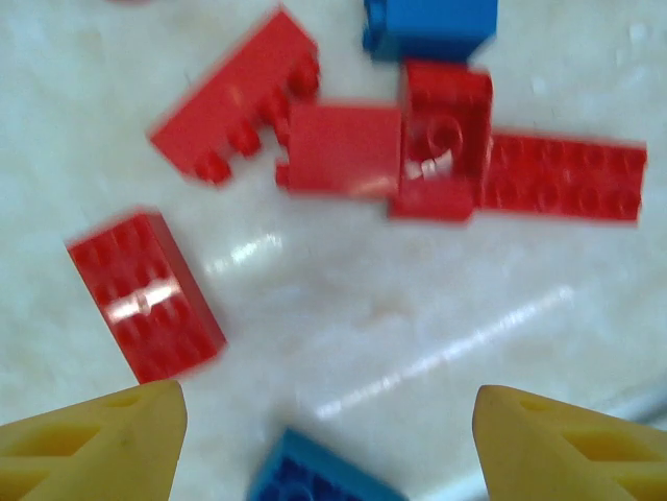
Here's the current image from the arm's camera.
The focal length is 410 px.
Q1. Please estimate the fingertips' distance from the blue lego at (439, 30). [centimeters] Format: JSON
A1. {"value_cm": 12.4}

